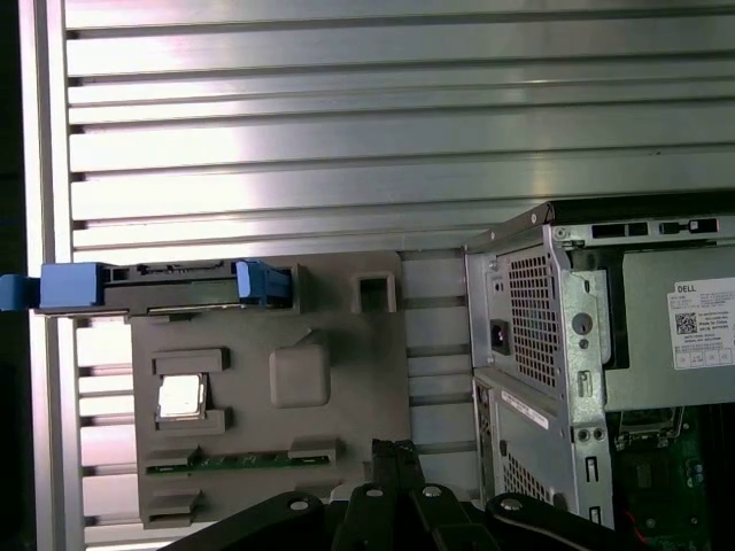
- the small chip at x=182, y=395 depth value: 34.8 cm
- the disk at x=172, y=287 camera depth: 21.4 cm
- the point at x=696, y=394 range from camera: 21.7 cm
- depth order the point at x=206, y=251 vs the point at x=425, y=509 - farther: The point at x=206, y=251
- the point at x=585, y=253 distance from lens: 20.6 cm
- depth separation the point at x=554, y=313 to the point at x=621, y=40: 17.0 cm
